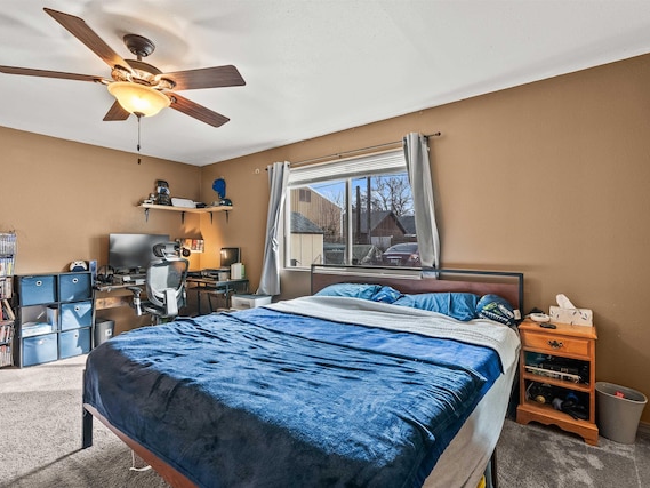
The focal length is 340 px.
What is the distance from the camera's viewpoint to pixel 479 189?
2.96m

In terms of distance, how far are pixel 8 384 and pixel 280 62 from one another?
3.72 meters

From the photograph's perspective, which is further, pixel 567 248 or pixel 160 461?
pixel 567 248

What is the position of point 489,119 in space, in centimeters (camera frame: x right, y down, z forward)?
(141, -107, 291)

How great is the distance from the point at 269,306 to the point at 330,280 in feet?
3.06

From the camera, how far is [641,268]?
2304mm

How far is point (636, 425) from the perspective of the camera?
2.14m

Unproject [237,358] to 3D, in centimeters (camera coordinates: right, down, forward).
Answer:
(-47, 61, 179)

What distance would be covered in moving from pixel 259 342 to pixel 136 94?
1710 mm

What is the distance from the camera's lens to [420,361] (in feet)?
5.69

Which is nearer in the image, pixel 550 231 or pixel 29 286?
pixel 550 231

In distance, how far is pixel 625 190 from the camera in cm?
235

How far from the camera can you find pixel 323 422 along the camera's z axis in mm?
1138

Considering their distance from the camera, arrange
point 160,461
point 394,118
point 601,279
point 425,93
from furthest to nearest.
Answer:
point 394,118, point 425,93, point 601,279, point 160,461

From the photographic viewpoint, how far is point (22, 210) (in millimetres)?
3744

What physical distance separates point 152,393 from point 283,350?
0.69 metres

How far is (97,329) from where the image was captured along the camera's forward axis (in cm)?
406

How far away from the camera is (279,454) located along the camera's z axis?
1042mm

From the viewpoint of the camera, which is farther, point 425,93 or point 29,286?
point 29,286

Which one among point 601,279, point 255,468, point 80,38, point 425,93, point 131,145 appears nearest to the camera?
point 255,468

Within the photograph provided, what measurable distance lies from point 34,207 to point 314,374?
13.5ft

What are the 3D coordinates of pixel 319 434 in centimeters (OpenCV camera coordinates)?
(-2, 61, 108)

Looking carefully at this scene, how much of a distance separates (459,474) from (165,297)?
11.2 feet
